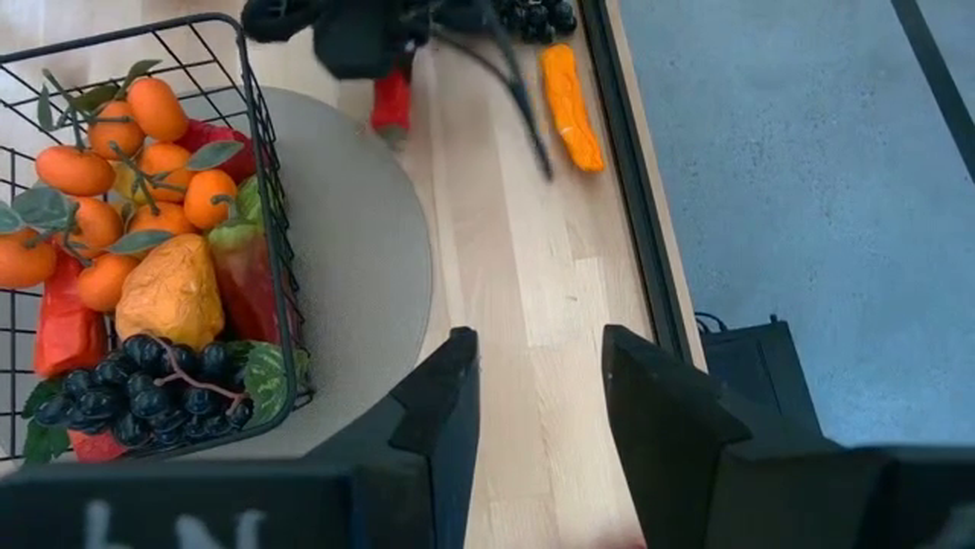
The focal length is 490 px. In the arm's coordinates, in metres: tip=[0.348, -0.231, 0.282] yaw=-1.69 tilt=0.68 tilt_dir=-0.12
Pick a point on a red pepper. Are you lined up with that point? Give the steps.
Red pepper: pixel (72, 337)
Where the gripper would land if it went straight down: (500, 415)
Offset right in the image ≈ -0.297 m
Offset up in the image ≈ 0.047 m
Image right, in the arm's axes = (cos(yaw), sin(yaw)) = (cos(-1.69), sin(-1.69)) = (-0.119, -0.993)
Image up, in the arm's axes = (-sin(yaw), cos(yaw)) = (0.993, -0.119)
Move = offset right * image right + offset up * image up = -0.297 * (-0.119, -0.993) + 0.047 * (0.993, -0.119) = (0.082, 0.289) m
Goal = tip + move = (0.348, -0.231) + (0.082, 0.289) = (0.430, 0.058) m
Distance to move = sqrt(0.082^2 + 0.289^2) = 0.300 m
Lined up (within 0.02 m)? 0.300 >= 0.02, so no
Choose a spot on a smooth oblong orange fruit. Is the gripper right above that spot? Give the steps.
Smooth oblong orange fruit: pixel (76, 170)
Where the gripper would land if it went straight down: (500, 415)
Offset right in the image ≈ -0.306 m
Offset up in the image ≈ 0.164 m
Image right, in the arm's axes = (cos(yaw), sin(yaw)) = (cos(-1.69), sin(-1.69)) = (-0.119, -0.993)
Image up, in the arm's axes = (-sin(yaw), cos(yaw)) = (0.993, -0.119)
Move = offset right * image right + offset up * image up = -0.306 * (-0.119, -0.993) + 0.164 * (0.993, -0.119) = (0.199, 0.284) m
Goal = tip + move = (0.348, -0.231) + (0.199, 0.284) = (0.547, 0.053) m
Distance to move = sqrt(0.199^2 + 0.284^2) = 0.347 m
Lined up (within 0.02 m)? 0.347 >= 0.02, so no
